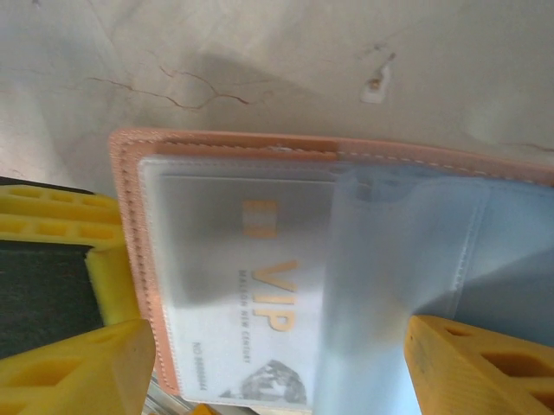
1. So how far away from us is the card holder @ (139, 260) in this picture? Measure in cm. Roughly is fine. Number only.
9
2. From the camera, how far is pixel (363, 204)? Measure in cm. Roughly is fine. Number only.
7
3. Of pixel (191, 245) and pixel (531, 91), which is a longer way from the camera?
pixel (191, 245)
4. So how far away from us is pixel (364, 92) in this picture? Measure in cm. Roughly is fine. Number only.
8
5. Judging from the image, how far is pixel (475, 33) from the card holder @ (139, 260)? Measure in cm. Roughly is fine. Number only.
9
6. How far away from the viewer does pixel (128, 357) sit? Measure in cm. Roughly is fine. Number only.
8
